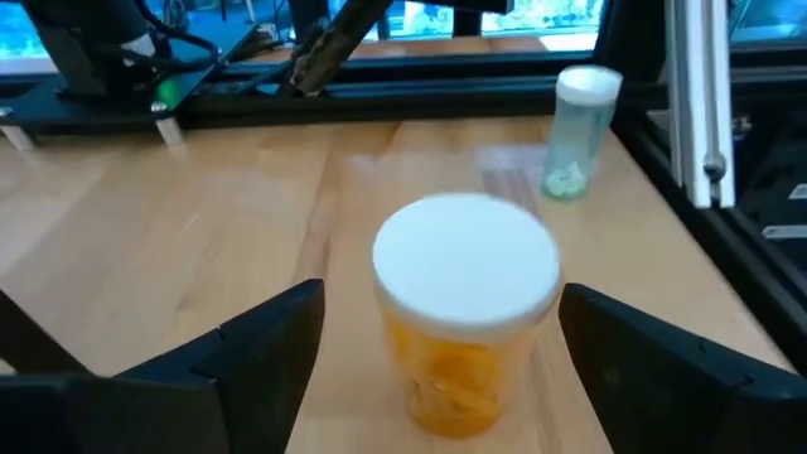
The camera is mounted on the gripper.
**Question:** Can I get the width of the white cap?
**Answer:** ~4.4 centimetres

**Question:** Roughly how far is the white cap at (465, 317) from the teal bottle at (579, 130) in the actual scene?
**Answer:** ~14.2 centimetres

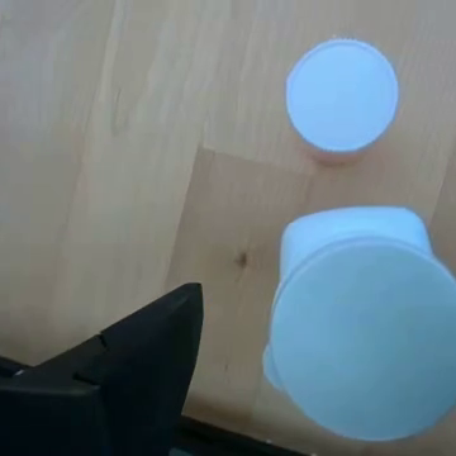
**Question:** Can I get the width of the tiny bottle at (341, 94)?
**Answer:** ~2.6 centimetres

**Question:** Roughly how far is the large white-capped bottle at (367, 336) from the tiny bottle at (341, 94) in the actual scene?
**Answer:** ~5.5 centimetres

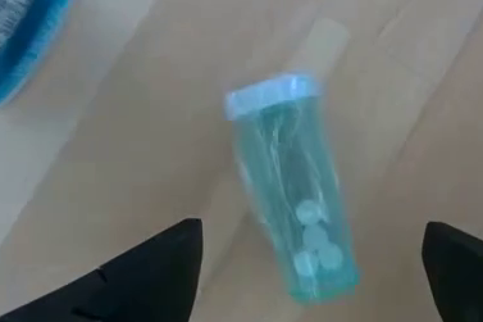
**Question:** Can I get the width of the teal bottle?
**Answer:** ~2.8 centimetres

